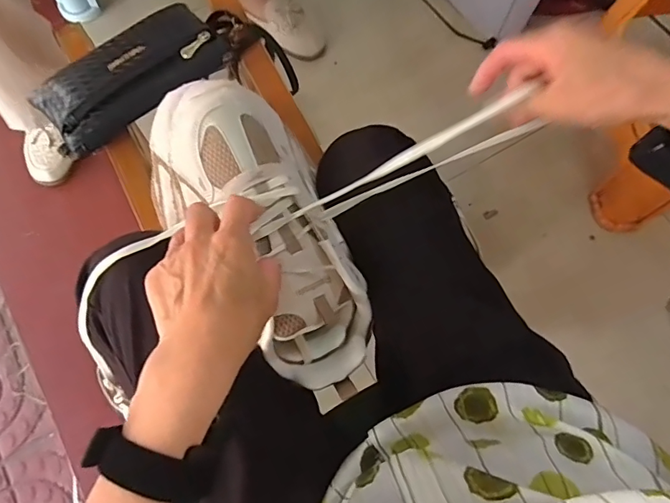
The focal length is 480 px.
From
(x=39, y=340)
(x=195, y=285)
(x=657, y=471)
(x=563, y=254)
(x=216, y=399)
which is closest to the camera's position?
(x=216, y=399)

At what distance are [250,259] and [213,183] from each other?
111 mm

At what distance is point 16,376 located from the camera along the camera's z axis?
0.820 meters

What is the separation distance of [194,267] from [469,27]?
0.912 m

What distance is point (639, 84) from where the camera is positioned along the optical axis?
29.5cm

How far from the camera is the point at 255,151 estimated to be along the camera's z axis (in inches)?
15.72

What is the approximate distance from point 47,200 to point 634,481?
0.924m

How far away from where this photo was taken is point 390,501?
32.8 centimetres

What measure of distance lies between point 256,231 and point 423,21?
781mm

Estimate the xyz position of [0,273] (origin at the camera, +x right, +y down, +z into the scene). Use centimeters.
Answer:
(-57.9, 3.8, 83.3)

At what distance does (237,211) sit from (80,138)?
27.8 centimetres

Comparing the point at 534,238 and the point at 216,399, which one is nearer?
the point at 216,399

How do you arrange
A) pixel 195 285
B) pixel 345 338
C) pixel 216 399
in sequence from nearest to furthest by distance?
1. pixel 216 399
2. pixel 195 285
3. pixel 345 338

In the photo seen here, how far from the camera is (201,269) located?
302mm

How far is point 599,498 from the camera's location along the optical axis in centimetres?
27.2

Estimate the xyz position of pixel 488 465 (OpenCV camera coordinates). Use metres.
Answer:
(0.107, 0.149, 0.335)

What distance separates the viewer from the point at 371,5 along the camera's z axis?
0.995 m

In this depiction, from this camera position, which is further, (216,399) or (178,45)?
(178,45)

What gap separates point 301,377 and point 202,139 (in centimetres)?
21.5

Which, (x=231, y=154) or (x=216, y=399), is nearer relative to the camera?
(x=216, y=399)

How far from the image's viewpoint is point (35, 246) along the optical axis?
2.730 ft

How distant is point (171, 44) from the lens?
0.534 m

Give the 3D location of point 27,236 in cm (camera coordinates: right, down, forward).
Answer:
(-53.8, -2.6, 83.9)
